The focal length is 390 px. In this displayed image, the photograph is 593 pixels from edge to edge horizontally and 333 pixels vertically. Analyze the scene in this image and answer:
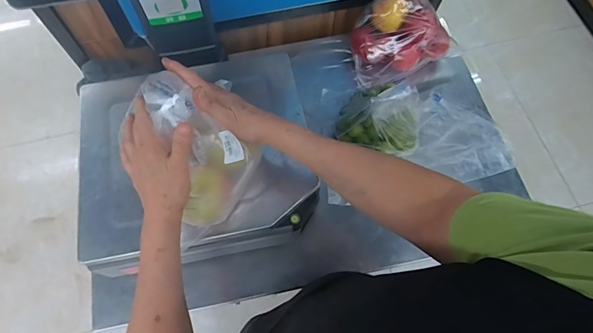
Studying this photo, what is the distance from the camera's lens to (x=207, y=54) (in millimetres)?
713

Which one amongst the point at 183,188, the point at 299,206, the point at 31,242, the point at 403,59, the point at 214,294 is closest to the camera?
the point at 183,188

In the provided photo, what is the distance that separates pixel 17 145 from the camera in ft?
5.066

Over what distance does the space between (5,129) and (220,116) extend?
5.254 ft

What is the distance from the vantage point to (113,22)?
667 mm

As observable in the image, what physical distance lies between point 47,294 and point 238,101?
1.316 metres

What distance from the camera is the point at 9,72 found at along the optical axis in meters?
1.658

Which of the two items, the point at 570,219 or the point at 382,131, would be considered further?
the point at 382,131

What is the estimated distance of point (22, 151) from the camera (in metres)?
1.538

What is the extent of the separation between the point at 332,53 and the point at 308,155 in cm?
42.6

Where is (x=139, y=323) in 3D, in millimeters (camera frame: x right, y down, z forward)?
(-150, 150, 370)

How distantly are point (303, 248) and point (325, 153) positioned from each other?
282mm

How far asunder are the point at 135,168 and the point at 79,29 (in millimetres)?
379

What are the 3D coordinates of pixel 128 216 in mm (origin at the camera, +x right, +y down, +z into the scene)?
(-246, 72, 554)

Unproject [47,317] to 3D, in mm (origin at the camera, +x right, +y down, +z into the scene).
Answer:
(-873, 526, 1338)

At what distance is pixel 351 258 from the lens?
2.287ft

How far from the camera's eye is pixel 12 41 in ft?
5.522

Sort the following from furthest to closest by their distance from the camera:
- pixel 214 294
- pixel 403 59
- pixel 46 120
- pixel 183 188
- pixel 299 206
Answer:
pixel 46 120 → pixel 403 59 → pixel 214 294 → pixel 299 206 → pixel 183 188

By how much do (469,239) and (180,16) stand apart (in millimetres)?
528

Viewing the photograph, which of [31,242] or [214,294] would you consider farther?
[31,242]

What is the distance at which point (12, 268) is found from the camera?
1379 mm

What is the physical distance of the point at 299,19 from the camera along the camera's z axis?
80.3 centimetres

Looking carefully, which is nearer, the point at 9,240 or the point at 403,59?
the point at 403,59
